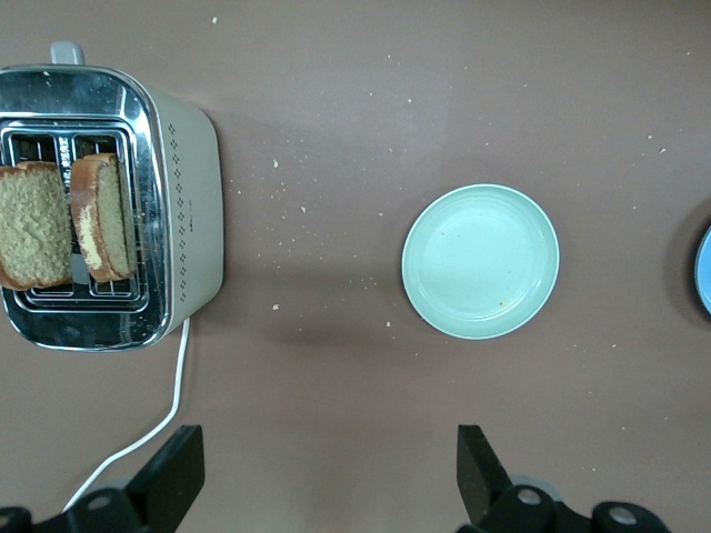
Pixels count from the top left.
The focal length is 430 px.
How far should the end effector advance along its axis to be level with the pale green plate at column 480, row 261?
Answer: 39.7 cm.
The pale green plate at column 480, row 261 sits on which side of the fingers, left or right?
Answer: Right.
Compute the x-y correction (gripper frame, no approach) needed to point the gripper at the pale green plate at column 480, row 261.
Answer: 16.6 cm to the right; 4.0 cm up.
